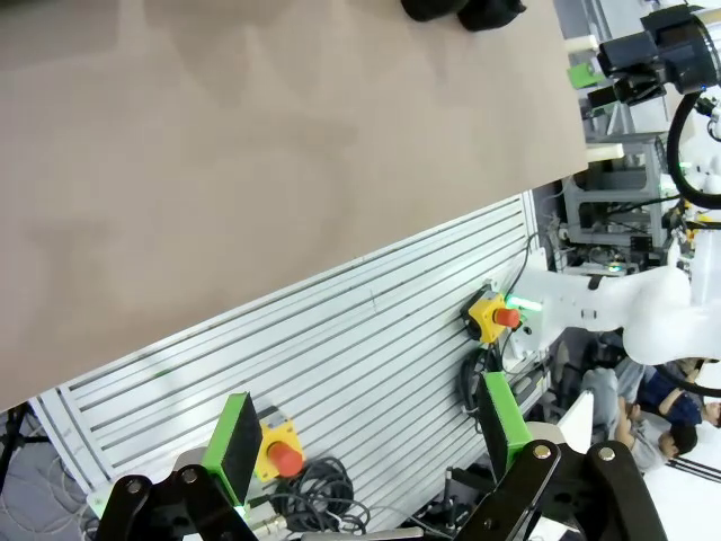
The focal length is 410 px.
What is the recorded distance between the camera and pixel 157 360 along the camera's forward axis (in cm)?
46.9

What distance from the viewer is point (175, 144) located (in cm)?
33.3

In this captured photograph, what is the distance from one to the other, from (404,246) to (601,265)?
2.335 m

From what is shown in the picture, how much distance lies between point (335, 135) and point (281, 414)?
374 millimetres

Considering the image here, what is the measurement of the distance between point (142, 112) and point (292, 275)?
8.78 inches

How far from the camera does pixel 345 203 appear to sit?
45.3 cm

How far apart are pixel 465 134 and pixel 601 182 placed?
7.421 feet

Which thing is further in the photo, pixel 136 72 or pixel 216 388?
pixel 216 388

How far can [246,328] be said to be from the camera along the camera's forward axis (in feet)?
1.781

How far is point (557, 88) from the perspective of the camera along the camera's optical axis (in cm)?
74.5

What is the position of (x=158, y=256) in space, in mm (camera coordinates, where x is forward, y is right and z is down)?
(335, -187, -18)

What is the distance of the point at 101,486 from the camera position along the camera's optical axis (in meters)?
0.417

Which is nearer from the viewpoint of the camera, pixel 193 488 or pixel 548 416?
pixel 193 488

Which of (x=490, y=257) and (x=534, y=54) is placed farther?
(x=490, y=257)

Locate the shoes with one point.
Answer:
(462, 10)

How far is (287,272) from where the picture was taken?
419mm

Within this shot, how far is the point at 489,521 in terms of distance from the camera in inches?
2.86

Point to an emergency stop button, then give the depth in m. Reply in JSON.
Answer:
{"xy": [496, 319], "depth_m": 0.768}

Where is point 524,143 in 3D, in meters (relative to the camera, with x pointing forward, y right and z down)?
(0.670, 0.282, -0.238)
